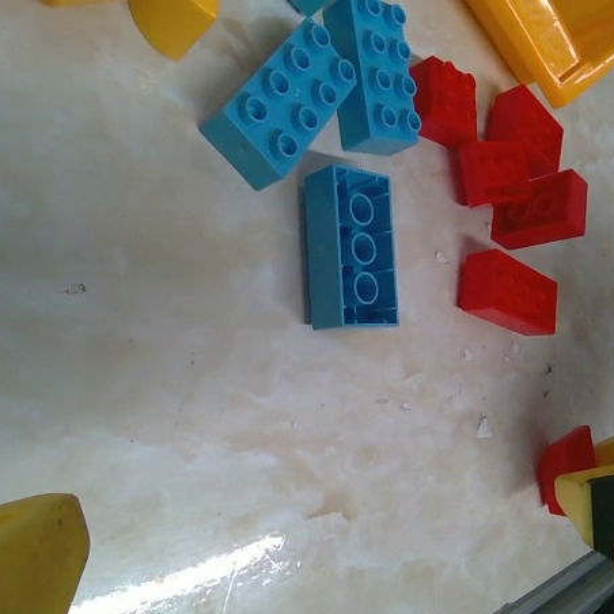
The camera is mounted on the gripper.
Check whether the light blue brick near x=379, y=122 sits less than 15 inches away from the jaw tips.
Yes.

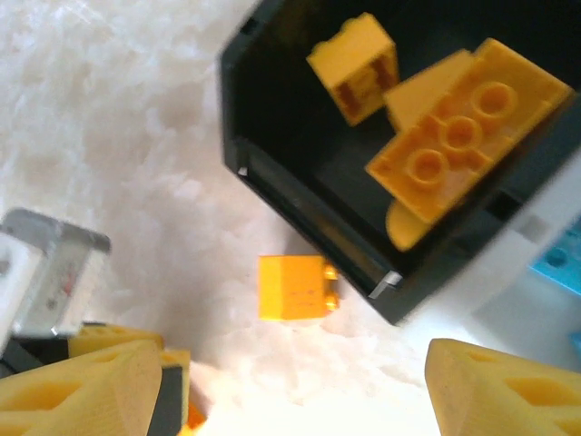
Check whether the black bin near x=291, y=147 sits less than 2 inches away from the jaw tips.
No.

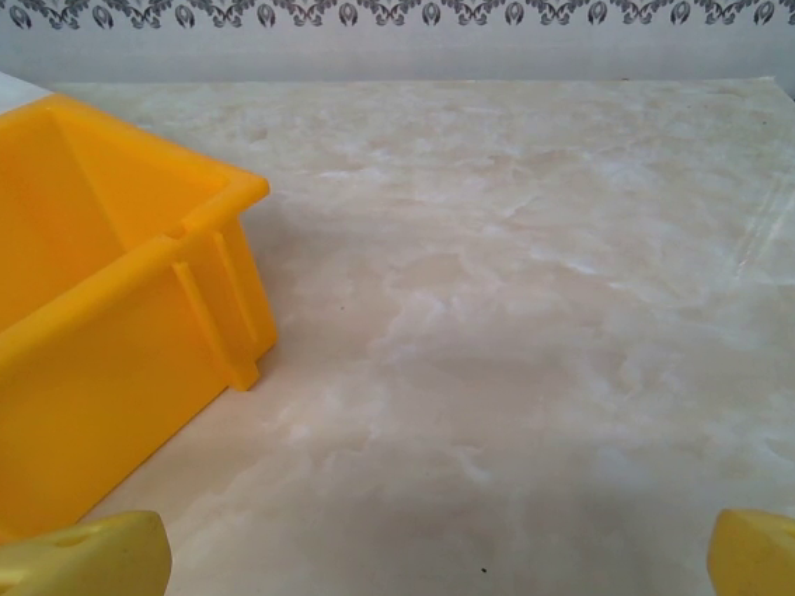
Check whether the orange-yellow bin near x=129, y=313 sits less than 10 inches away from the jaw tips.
Yes.

